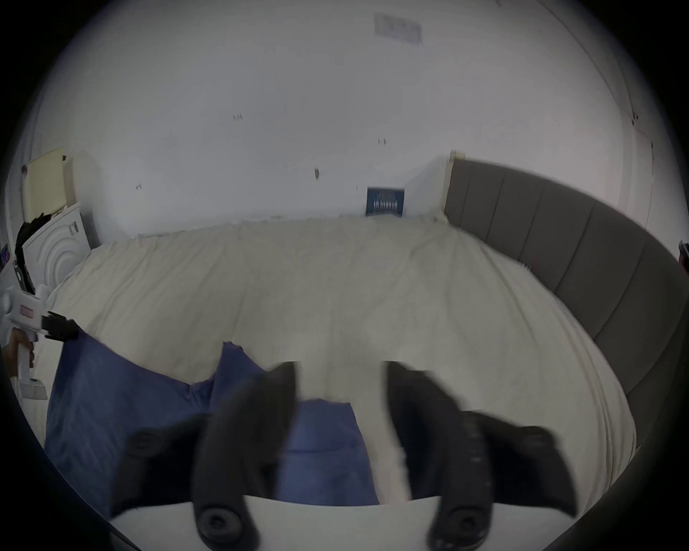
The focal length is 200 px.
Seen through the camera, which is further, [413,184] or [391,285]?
[413,184]

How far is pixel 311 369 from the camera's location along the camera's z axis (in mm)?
245

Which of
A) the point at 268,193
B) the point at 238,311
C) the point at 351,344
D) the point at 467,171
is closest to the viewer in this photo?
the point at 351,344

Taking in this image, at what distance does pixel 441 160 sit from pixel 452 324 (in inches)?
32.97

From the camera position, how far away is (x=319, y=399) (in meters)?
0.21

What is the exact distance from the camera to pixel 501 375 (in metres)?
0.22

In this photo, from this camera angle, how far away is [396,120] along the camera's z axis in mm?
684

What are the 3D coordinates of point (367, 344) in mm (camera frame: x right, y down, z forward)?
(32, 98, 280)

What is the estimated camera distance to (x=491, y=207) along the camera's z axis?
525mm

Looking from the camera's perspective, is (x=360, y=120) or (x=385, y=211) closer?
(x=360, y=120)

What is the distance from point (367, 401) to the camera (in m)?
0.21

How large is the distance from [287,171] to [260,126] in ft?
0.77

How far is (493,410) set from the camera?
17.9 centimetres

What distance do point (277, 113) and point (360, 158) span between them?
397 millimetres

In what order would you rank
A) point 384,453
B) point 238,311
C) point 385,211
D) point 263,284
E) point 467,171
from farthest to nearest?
point 385,211 > point 467,171 > point 263,284 > point 238,311 > point 384,453

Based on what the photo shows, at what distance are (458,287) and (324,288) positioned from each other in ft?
0.91

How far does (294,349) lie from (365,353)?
0.10m

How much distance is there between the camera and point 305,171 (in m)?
0.77

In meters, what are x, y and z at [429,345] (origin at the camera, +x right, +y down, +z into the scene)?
(0.125, 0.104, 0.275)

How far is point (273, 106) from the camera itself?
59.8 cm

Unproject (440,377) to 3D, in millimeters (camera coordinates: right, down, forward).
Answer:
(128, 135, 231)

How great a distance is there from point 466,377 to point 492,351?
7.4 cm

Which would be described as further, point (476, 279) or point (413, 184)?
point (413, 184)
